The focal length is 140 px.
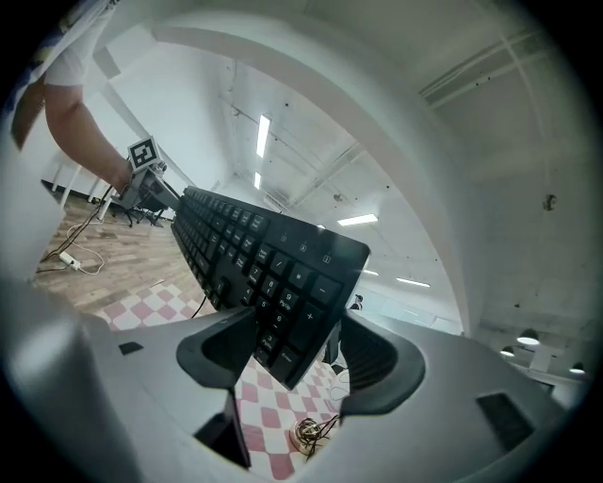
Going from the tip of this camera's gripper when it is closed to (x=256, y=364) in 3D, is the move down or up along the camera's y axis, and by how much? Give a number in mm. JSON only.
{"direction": "down", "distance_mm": 518}

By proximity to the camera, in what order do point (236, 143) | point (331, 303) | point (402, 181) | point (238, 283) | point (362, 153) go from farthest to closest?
1. point (236, 143)
2. point (362, 153)
3. point (402, 181)
4. point (238, 283)
5. point (331, 303)

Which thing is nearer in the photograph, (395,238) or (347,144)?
(347,144)

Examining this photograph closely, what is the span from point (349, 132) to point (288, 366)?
3.832 ft

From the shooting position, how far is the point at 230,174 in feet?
18.12

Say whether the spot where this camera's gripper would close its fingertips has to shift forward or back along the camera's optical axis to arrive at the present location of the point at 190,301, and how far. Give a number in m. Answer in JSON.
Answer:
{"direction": "forward", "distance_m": 0.510}

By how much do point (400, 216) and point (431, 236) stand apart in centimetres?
242.5

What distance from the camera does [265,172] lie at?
4.80 m

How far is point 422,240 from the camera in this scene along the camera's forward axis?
3190 mm

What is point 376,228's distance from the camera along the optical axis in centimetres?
418.9

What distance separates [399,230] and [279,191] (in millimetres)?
4590

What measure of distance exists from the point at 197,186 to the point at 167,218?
4.757 feet

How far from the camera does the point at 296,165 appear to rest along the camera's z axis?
3676mm

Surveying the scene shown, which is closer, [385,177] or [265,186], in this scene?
[385,177]

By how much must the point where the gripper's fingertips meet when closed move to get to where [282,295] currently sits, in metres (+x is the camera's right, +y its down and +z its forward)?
(-0.006, -0.011, -0.003)

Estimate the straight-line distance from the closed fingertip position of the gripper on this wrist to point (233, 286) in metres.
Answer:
0.06

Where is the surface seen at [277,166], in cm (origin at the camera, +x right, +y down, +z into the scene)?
(-69.1, -229.3, 416.5)

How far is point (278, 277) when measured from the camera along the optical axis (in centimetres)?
10.7

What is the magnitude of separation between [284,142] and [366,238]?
13.657 feet

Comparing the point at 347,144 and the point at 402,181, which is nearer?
the point at 402,181

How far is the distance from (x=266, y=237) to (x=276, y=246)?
0.043ft

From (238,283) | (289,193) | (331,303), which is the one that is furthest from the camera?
(289,193)

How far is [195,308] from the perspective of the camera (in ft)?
1.97

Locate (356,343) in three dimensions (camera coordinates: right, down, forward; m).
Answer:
(0.038, 0.069, 0.079)

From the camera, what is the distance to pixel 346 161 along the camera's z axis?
2.64 m

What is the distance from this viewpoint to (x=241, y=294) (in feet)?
0.38

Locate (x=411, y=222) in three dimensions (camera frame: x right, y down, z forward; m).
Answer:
(2.768, -0.437, 3.009)
